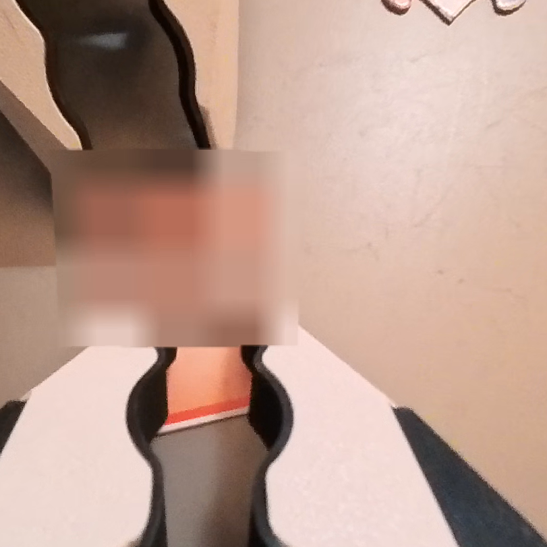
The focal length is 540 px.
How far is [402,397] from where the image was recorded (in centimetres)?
14.8

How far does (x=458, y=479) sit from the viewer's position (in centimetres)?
8.0

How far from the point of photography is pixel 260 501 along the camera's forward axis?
7.3 centimetres

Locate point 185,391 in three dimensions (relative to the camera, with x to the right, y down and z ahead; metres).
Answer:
(-0.026, 0.035, 0.147)

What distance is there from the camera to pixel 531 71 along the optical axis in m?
0.19

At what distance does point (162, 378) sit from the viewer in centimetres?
10.2

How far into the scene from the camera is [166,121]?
179 millimetres

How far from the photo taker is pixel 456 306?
6.23 inches

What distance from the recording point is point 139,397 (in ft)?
0.30

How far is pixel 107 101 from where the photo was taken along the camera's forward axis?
0.597ft
